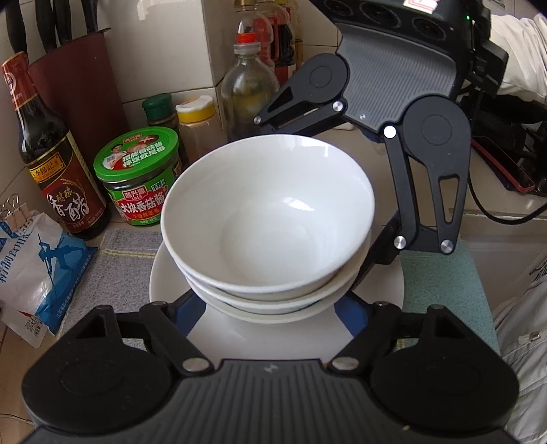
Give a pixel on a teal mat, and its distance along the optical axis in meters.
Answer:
(444, 290), 0.194 meters

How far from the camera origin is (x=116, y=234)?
261 mm

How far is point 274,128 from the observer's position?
0.596 ft

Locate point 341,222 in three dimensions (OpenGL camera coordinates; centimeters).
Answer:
(4.1, 0.4, -14.5)

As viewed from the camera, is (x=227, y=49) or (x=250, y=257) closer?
(x=250, y=257)

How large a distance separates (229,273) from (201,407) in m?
0.090

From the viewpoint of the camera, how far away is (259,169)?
0.160 metres

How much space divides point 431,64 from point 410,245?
103 millimetres

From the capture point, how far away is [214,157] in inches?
5.76

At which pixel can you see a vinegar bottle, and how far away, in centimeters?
(57, 164), 18.8 centimeters

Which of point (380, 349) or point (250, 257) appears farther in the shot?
point (250, 257)

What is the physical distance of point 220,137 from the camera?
1.000 ft

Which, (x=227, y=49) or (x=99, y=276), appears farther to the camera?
(x=227, y=49)

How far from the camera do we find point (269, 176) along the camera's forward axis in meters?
0.161

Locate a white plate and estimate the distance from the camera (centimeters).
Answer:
(164, 273), 17.2 centimeters

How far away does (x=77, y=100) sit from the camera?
204mm

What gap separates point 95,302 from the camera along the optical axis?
0.203m

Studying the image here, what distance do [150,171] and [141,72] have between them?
0.570 ft

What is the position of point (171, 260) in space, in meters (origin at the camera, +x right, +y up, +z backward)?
(-0.075, -0.023, -0.181)

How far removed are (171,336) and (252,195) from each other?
11.0 cm

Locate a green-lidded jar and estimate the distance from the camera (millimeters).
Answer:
[140,178], 226 millimeters

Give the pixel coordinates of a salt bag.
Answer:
[34,273]

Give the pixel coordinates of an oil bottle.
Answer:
[247, 79]
